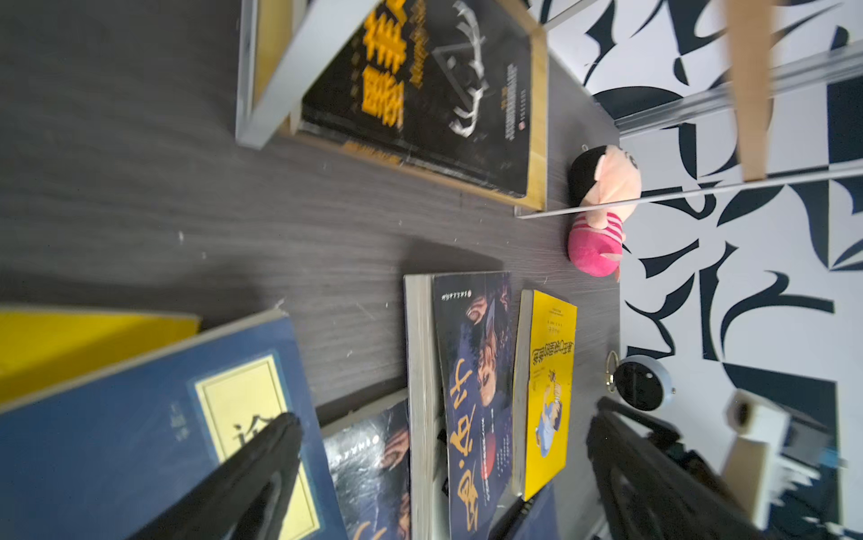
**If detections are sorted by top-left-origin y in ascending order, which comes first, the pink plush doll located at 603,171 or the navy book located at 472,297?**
the pink plush doll

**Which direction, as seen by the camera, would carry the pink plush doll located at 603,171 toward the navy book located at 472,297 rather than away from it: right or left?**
left

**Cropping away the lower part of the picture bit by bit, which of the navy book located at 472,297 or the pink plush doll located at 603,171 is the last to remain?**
the pink plush doll

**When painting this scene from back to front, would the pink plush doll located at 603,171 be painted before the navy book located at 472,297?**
yes

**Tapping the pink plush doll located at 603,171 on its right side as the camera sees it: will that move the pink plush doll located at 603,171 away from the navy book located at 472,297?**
no

